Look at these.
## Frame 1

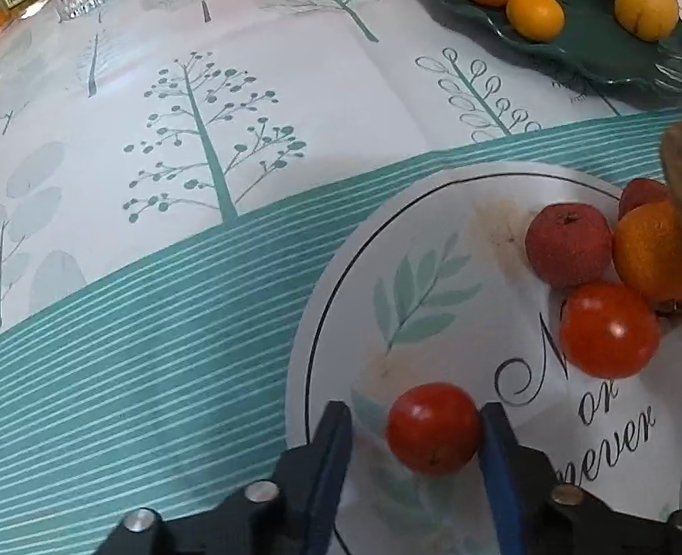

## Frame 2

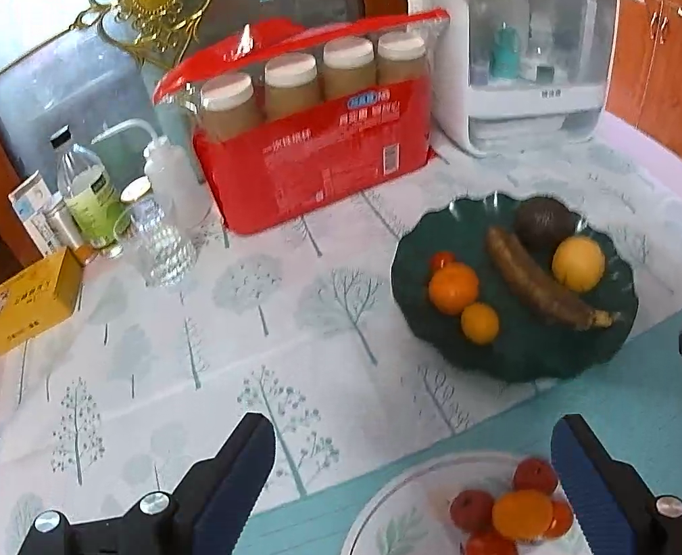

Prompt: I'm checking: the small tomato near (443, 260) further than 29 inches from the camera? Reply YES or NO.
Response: NO

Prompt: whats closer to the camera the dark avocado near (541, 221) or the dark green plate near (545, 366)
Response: The dark green plate

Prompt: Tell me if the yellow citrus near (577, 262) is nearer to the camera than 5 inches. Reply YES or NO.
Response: NO

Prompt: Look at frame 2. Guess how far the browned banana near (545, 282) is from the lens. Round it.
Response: About 13 inches

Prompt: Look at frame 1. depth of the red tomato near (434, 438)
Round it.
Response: About 4 inches

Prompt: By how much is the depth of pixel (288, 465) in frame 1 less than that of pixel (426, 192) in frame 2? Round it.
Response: 17 inches

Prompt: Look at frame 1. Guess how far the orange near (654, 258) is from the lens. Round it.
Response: About 4 inches

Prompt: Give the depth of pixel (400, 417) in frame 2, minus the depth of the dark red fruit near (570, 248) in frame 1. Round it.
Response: 8 inches

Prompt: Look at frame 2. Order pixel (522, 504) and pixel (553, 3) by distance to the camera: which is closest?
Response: Pixel (522, 504)

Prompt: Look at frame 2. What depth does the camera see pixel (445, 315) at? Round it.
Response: About 14 inches

